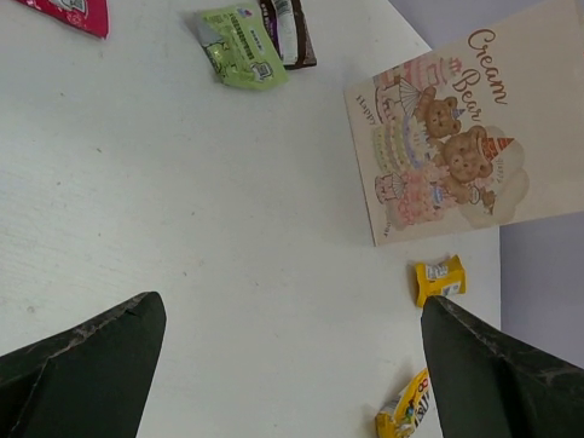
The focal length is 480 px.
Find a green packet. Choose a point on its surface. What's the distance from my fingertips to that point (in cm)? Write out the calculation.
Where the fingertips would meet: pixel (290, 305), depth: about 14.9 cm
Green packet: pixel (235, 40), depth: about 48.9 cm
Forward = object depth - fingertip depth = 48.9 - 14.9 = 34.0 cm
Right of the fingertips: about -7.0 cm
Down from the fingertips: about -23.5 cm
Distance = sqrt(forward^2 + right^2 + down^2) = sqrt(34.0^2 + (-7.0)^2 + (-23.5)^2) = 41.9 cm
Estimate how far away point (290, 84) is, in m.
0.547
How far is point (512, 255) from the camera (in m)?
0.954
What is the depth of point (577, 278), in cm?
86.1
